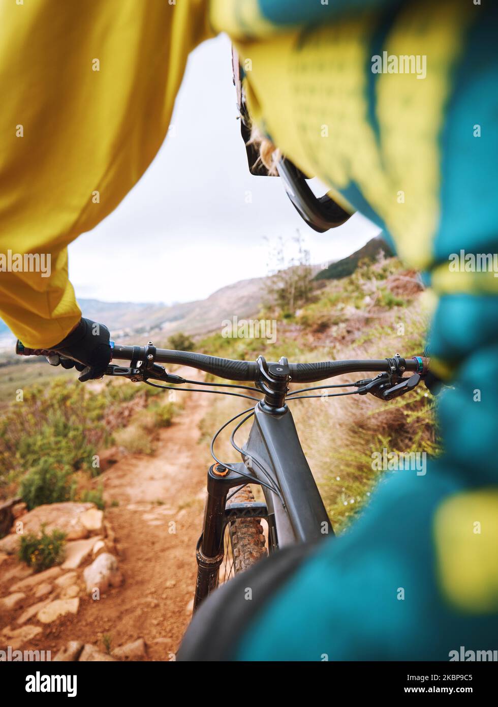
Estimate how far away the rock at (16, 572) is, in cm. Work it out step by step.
Edge pixels: (0, 577), (32, 569)
Actual size ≈ 29.5 cm
Apparent size = √((32 - 0)² + (577 - 569)²) = 33 px
Focal length ≈ 380 px
Depth = focal length × actual size / apparent size = 380 × 29.5 / 33 = 339.7 cm
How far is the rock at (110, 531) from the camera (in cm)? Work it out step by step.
Edge pixels: (106, 520), (111, 546)
Actual size ≈ 27.6 cm
Apparent size = √((111 - 106)² + (546 - 520)²) = 26 px
Depth = focal length × actual size / apparent size = 380 × 27.6 / 26 = 403.4 cm
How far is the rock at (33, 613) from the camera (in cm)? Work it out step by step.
Edge pixels: (16, 623), (49, 599)
Actual size ≈ 31.9 cm
Apparent size = √((49 - 16)² + (623 - 599)²) = 41 px
Depth = focal length × actual size / apparent size = 380 × 31.9 / 41 = 295.7 cm
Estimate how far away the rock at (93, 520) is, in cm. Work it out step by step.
Edge pixels: (91, 508), (91, 533)
Actual size ≈ 26.5 cm
Apparent size = 533 - 508 = 25 px
Depth = focal length × actual size / apparent size = 380 × 26.5 / 25 = 402.8 cm
